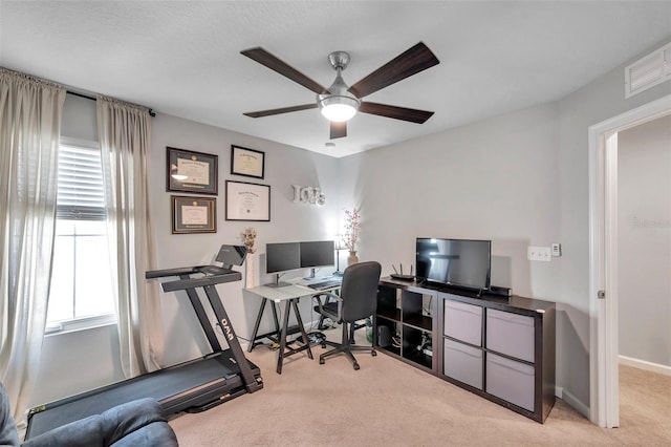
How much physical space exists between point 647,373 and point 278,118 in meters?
4.34

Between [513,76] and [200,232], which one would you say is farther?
[200,232]

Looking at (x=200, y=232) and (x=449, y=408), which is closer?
(x=449, y=408)

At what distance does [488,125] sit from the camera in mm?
2840

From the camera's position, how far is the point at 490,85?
7.10 ft

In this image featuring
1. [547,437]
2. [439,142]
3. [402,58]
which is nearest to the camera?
[402,58]

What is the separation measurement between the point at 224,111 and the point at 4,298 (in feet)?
6.92

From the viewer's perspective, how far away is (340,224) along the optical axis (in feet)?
14.4

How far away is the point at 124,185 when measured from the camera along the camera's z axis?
2406 millimetres

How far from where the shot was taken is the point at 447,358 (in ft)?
8.60

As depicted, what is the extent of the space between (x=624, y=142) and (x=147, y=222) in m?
4.67

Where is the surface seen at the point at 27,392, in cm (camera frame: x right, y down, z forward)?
(-215, 118, 196)

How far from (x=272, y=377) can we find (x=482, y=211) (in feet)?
8.75

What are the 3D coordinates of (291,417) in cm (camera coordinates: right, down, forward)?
(-33, 148, 214)

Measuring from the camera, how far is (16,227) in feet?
6.40

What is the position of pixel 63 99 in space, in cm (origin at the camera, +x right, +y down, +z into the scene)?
(-208, -95, 214)

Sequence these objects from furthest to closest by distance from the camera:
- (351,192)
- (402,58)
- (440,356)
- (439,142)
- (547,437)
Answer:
(351,192)
(439,142)
(440,356)
(547,437)
(402,58)

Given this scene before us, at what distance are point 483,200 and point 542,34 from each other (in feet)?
5.23

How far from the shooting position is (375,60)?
1.80 metres

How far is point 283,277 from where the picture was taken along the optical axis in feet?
12.1

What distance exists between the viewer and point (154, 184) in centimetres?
268

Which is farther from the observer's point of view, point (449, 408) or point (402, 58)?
point (449, 408)

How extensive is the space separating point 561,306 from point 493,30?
2190 mm
